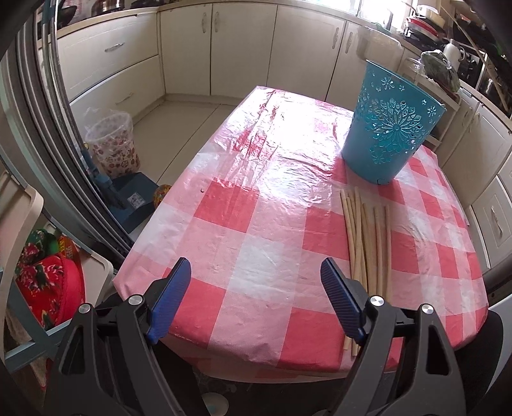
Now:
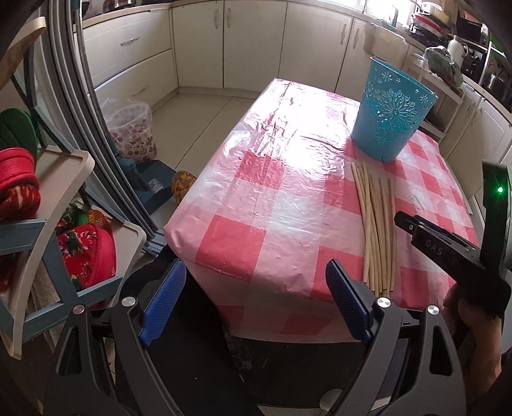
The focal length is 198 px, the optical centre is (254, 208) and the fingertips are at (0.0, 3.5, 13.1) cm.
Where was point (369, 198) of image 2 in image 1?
[360, 236]
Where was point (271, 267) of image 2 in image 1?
[231, 336]
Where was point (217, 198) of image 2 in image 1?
[170, 246]
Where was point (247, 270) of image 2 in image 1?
[202, 338]
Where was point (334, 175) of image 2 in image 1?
[318, 209]
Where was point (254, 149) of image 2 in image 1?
[221, 177]
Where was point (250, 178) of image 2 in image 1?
[212, 217]
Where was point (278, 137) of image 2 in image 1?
[252, 160]
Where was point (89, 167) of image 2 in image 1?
[37, 209]
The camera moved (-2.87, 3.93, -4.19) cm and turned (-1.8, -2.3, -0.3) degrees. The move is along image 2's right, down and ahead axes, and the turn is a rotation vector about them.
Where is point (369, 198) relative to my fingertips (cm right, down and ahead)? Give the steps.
Same point in image 1: (360, 236)
Lens distortion: too large to triangulate
Estimated depth ≈ 23.4 cm
Right of the camera ≈ 15.6 cm
Down from the camera ≈ -1.3 cm
From the fingertips = (right, down, depth) − fingertips = (15.6, -1.3, 23.4) − (0.0, 3.5, 13.1) = (15.6, -4.8, 10.3) cm
If I closed now, would that point be between the fingertips? no
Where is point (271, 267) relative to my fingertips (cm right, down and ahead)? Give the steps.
Same point in image 1: (231, 336)
Lens distortion: too large to triangulate
Estimated depth ≈ 17.2 cm
Right of the camera ≈ 1.6 cm
Down from the camera ≈ 5.4 cm
From the fingertips = (right, down, depth) − fingertips = (1.6, 5.4, 17.2) − (0.0, 3.5, 13.1) = (1.6, 1.9, 4.1) cm
If I closed now, would that point be between the fingertips? no
